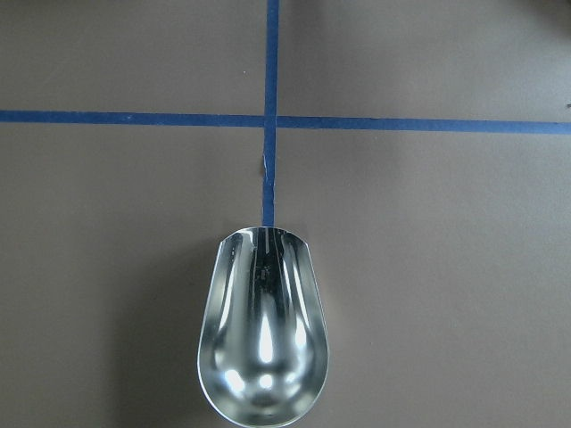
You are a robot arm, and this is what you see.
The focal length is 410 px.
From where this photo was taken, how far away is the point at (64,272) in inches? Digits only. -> 13.4
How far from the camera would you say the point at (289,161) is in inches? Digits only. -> 13.7
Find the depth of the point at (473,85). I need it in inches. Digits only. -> 13.8
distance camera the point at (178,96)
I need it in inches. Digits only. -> 13.6
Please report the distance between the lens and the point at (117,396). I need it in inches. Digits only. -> 13.4
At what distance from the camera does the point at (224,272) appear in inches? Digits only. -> 12.7
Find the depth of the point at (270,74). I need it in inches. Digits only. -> 13.7
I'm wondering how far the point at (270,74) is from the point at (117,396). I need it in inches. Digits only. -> 11.7
